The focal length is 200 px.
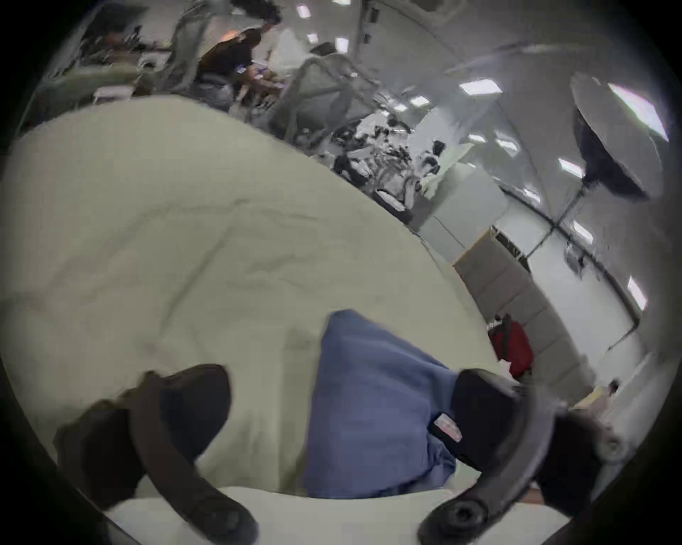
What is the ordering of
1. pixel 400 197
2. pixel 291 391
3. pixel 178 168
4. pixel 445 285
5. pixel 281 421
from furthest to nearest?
pixel 400 197, pixel 445 285, pixel 178 168, pixel 291 391, pixel 281 421

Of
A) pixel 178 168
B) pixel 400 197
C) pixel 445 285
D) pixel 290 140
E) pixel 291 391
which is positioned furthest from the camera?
pixel 400 197

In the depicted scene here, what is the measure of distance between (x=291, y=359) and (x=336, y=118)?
1.233 m

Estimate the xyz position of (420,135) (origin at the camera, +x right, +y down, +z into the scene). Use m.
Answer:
(2.225, -3.873, 4.566)

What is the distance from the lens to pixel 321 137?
42.52 inches

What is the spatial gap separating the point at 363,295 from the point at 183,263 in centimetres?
25.8

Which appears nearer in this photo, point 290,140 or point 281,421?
point 281,421

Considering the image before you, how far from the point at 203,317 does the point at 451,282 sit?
3.201ft

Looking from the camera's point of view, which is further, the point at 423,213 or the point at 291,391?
the point at 423,213

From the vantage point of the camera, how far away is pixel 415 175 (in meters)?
2.562

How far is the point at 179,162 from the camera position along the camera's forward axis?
256 mm

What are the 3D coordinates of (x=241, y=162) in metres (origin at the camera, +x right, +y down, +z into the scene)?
(-0.240, -0.264, 0.398)

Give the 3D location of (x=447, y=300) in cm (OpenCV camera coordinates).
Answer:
(36.8, 9.5, 64.0)

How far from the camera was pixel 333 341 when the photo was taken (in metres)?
0.210

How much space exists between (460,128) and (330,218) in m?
6.440

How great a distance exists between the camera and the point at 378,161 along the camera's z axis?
3390 millimetres

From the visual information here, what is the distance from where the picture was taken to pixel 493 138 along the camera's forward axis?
15.852 feet

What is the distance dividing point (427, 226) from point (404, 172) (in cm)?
98.9

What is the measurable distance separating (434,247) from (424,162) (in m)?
1.455

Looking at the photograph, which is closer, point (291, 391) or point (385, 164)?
point (291, 391)

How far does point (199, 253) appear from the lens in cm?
18.3

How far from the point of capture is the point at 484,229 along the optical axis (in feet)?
9.580

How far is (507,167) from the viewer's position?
5.566 meters
